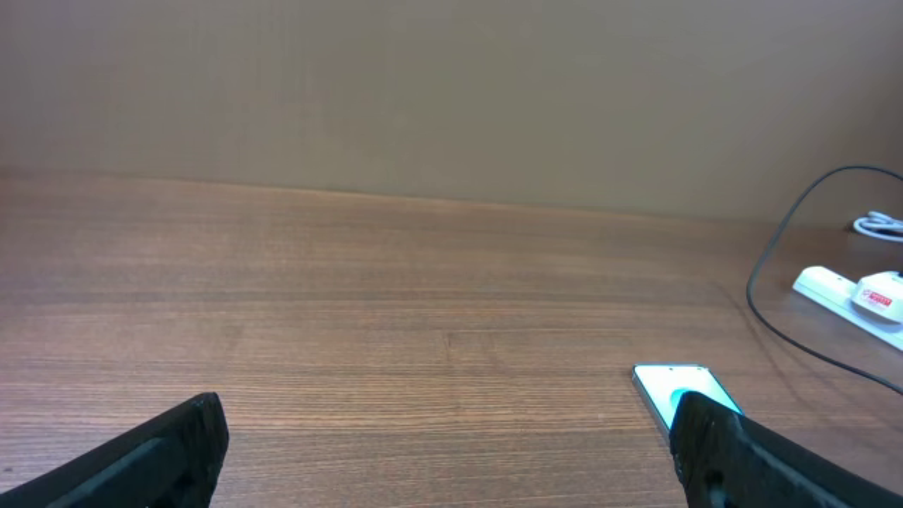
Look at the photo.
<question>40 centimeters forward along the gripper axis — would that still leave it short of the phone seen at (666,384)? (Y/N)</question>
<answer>N</answer>
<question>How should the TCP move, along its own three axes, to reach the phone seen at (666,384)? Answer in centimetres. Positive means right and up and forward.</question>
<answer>(16.9, -17.7, 20.7)</answer>
